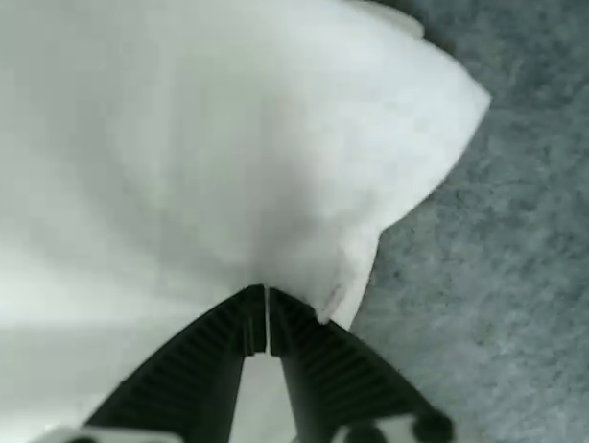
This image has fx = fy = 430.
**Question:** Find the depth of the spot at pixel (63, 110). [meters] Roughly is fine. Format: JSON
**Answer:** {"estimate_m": 0.12}

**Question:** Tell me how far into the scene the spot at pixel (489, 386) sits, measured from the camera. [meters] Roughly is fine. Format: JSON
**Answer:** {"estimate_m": 0.18}

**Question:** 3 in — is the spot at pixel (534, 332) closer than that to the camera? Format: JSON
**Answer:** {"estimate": false}

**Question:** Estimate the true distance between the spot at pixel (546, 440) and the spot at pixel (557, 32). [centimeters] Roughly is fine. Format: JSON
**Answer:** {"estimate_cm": 19}

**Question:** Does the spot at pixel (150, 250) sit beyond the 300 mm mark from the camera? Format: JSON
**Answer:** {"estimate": false}

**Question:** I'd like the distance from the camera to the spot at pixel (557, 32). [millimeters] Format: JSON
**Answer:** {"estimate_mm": 107}

